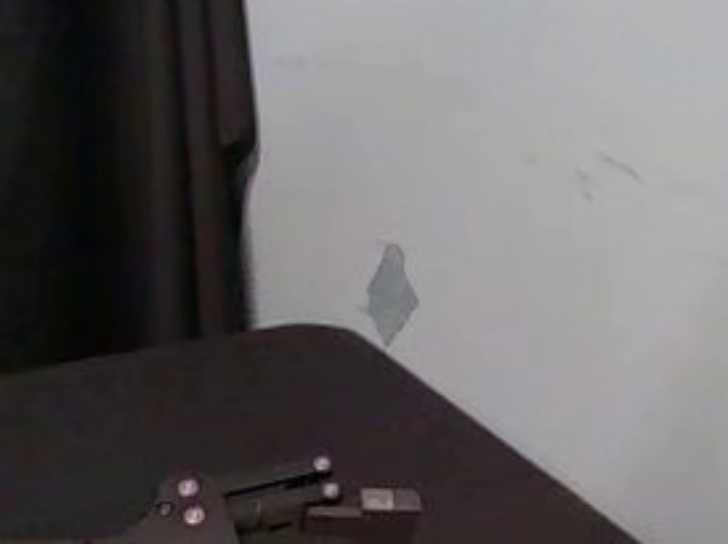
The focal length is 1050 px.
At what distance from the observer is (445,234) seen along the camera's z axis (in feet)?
2.194

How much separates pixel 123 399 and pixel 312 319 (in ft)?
0.698

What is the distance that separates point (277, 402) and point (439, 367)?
4.33 inches

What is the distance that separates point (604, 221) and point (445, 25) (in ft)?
0.566

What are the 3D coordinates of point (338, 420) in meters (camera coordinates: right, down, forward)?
(-0.016, 0.094, 0.652)

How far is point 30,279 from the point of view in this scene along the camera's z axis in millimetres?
912

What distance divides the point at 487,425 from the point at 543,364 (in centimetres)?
7.6

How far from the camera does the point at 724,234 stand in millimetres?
470

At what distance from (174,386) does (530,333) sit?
248 millimetres

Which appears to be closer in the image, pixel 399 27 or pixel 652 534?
pixel 652 534

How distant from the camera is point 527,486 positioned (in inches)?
22.68

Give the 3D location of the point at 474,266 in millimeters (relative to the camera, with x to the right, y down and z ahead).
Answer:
(68, -2, 646)

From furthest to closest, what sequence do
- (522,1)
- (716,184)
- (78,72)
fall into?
(78,72) > (522,1) > (716,184)

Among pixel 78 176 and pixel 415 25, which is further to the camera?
pixel 78 176

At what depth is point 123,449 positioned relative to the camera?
0.619 metres

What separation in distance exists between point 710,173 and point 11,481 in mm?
405

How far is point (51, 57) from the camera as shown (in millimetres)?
878

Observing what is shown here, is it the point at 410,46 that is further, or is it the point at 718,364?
the point at 410,46

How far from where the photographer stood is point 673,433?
0.509 meters

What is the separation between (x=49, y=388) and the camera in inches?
27.57

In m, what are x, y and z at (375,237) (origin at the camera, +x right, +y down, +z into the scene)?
(0.009, -0.023, 0.749)

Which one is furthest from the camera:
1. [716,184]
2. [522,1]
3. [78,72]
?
[78,72]

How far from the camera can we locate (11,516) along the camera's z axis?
0.549m
